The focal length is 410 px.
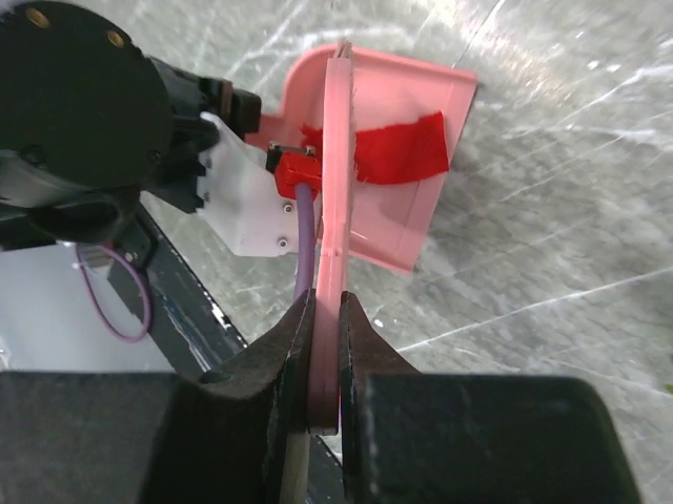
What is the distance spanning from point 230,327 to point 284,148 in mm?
278

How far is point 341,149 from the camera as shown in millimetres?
156

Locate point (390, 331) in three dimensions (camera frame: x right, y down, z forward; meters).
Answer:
(0.037, 0.066, 0.333)

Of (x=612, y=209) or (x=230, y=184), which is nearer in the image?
(x=230, y=184)

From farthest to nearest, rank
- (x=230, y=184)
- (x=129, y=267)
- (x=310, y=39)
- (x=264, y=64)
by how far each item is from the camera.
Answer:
(x=129, y=267) > (x=264, y=64) > (x=310, y=39) > (x=230, y=184)

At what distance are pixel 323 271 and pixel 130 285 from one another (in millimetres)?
446

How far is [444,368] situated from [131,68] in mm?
276

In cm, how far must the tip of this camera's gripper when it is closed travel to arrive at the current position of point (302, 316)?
3.8

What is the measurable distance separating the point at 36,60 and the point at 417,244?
9.65 inches

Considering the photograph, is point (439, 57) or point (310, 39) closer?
point (439, 57)

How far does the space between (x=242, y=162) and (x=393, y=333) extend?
19.0 cm

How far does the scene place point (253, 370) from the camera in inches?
3.03

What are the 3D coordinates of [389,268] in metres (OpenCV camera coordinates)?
(0.035, 0.014, 0.320)

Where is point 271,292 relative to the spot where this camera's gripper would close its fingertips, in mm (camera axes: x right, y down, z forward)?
(-64, 22, 245)

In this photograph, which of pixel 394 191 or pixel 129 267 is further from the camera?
pixel 129 267

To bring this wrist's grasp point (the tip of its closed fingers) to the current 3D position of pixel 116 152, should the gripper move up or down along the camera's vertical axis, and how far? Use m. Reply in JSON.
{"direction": "up", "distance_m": 0.050}

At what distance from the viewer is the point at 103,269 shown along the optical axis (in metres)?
0.54

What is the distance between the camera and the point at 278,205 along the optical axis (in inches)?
8.16

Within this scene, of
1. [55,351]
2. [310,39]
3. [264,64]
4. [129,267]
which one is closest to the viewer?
[310,39]

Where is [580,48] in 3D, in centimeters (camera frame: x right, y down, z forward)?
(13.8, -11.7, 23.9)

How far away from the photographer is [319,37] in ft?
1.07

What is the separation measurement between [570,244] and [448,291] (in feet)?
0.28

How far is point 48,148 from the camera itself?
116mm

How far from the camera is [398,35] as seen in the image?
29.3 cm

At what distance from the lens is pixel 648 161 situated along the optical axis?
0.757 ft

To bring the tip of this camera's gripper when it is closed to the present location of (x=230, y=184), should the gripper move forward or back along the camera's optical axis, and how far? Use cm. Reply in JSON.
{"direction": "forward", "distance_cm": 6.6}

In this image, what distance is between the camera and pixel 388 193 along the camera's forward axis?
313mm
